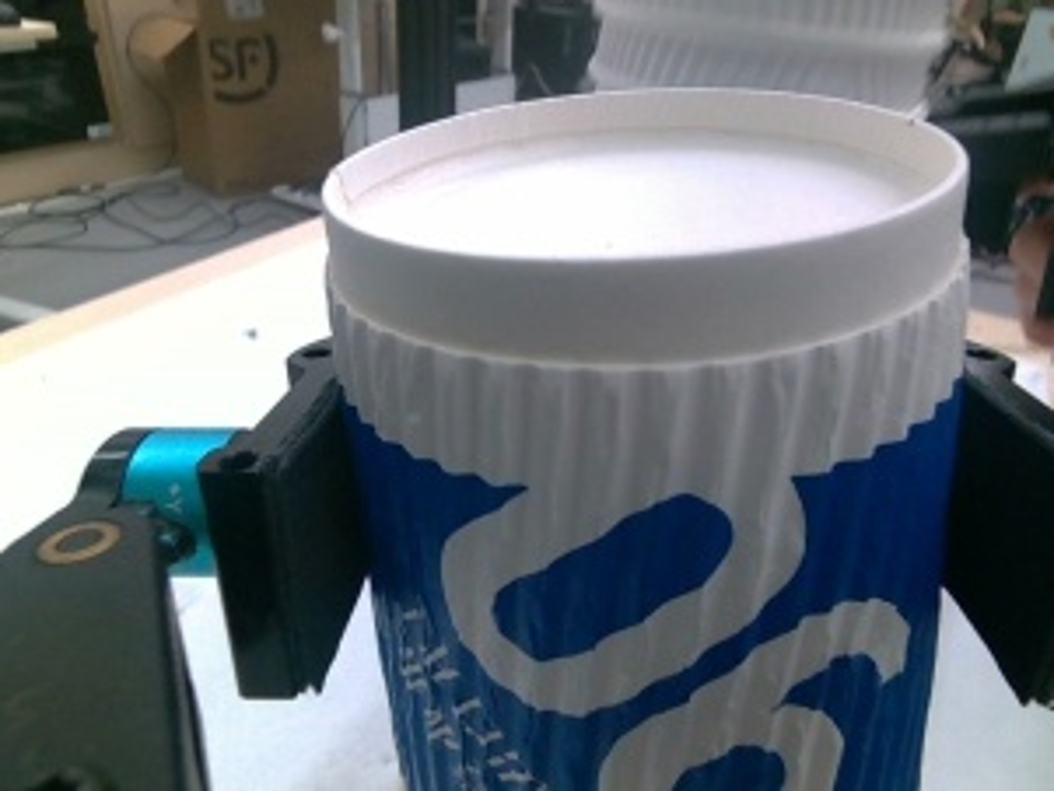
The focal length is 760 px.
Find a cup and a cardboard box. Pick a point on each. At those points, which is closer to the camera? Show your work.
Cup: at (649, 271), depth ≈ 5.7 cm
Cardboard box: at (243, 64), depth ≈ 245.3 cm
Depths: 5.7 < 245.3
Closer: cup
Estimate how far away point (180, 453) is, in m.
0.083
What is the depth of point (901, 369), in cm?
6.6
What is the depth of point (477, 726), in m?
0.077
